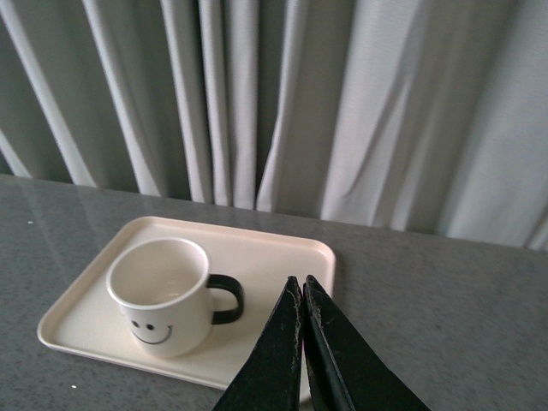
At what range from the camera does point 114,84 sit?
46.6 centimetres

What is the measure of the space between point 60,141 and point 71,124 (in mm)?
52

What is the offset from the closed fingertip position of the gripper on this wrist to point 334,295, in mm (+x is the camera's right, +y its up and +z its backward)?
(64, -82, -311)

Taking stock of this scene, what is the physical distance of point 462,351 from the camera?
34.9cm

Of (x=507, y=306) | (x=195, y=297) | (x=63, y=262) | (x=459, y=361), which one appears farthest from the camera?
(x=63, y=262)

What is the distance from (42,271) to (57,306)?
8.9 centimetres

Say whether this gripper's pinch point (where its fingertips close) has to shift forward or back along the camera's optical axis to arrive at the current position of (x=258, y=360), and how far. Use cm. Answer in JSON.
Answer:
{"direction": "back", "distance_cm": 3.4}

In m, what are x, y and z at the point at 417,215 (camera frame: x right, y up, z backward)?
(0.211, -0.009, -0.501)

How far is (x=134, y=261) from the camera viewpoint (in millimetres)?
346

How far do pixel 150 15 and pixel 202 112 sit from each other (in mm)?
137

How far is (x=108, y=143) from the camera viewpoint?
0.58m

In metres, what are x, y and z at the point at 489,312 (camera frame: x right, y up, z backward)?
(0.248, -0.120, -0.390)

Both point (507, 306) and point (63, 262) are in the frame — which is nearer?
point (507, 306)

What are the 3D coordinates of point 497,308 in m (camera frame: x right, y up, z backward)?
(0.261, -0.116, -0.395)

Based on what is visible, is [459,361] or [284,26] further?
[284,26]

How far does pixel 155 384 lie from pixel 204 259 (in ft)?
0.41

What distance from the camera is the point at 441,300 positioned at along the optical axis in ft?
1.33

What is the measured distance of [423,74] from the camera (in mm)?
360

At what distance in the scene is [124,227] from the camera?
1.628 ft

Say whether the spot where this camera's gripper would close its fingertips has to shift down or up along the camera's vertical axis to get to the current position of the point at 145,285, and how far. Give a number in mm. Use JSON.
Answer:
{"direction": "down", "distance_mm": 56}

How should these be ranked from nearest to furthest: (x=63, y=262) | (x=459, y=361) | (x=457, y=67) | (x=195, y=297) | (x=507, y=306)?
(x=195, y=297), (x=459, y=361), (x=457, y=67), (x=507, y=306), (x=63, y=262)

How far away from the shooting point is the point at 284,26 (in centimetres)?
37.6

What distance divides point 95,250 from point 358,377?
0.50 meters

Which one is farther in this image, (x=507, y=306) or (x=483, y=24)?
(x=507, y=306)

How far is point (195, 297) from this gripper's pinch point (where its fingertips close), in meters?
0.23

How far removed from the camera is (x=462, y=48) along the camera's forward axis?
0.36m

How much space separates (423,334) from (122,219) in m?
0.45
